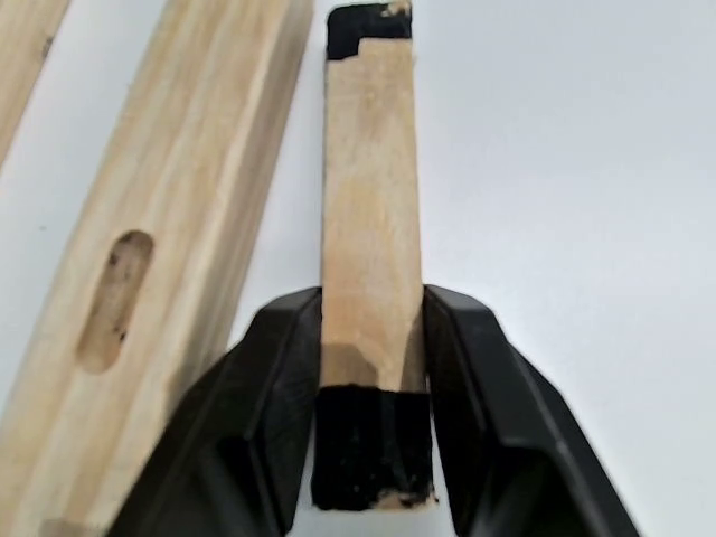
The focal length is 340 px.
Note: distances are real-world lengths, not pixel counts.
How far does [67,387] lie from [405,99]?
11.4 centimetres

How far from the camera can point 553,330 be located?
0.091 metres

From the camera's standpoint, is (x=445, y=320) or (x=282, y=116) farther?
(x=282, y=116)

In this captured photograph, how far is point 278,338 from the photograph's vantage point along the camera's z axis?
0.071 metres

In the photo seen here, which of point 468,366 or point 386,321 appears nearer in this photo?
point 468,366

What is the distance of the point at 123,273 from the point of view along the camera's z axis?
79 mm

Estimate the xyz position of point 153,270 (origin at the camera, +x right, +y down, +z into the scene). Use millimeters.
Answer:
(-49, -3, 79)

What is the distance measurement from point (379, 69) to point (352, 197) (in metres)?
0.043

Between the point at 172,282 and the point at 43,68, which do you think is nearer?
the point at 172,282

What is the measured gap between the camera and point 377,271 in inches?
3.66

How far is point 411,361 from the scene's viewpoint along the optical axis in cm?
8.6

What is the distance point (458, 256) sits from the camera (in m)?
0.097

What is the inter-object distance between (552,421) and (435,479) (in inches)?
1.51

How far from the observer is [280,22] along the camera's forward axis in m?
0.095

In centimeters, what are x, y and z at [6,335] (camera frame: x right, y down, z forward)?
(-10.2, 1.5, 9.5)

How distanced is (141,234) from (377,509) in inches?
3.32

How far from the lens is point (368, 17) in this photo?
0.110m
